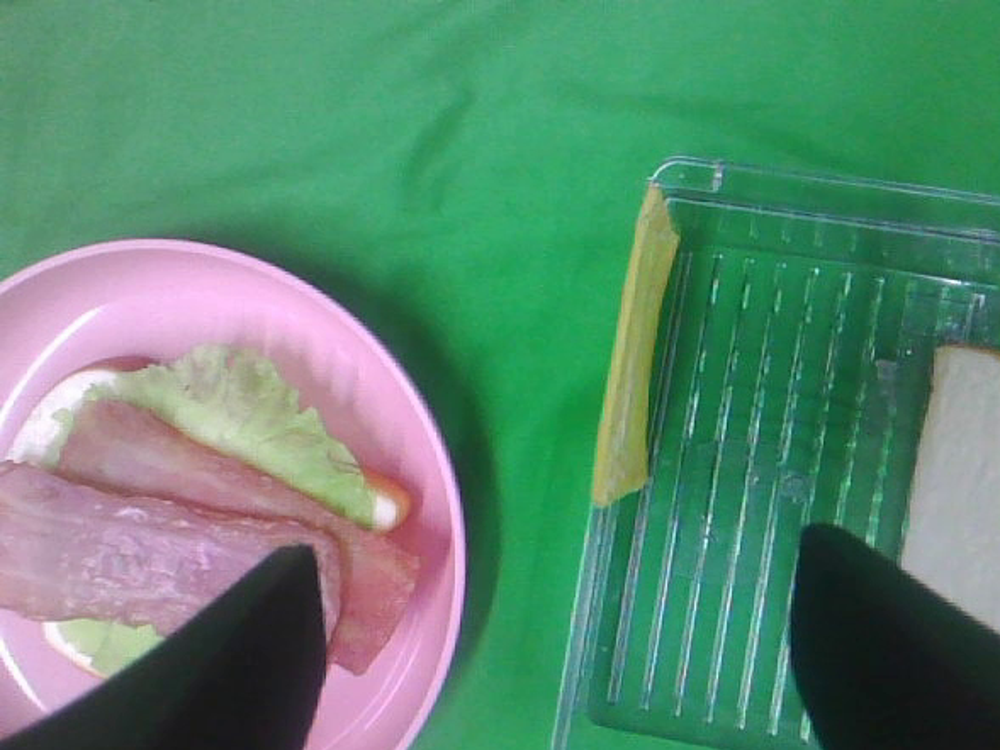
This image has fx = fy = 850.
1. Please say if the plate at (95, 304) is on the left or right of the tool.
left
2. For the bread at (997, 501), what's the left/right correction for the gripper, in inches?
right: 5.0 inches
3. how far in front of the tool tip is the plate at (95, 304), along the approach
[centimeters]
19.5 centimeters
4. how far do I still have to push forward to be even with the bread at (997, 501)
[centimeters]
10.5 centimeters
